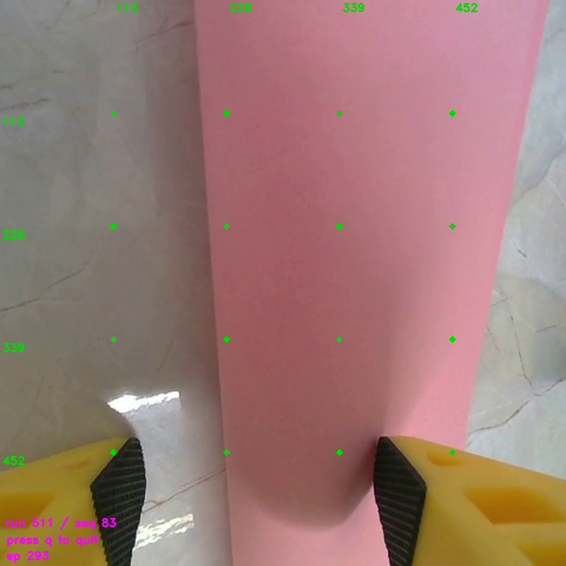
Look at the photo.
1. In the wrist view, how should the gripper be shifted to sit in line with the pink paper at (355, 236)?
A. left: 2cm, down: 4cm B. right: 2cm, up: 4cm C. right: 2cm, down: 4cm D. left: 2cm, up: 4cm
B.
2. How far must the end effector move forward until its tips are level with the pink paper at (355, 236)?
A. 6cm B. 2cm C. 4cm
B.
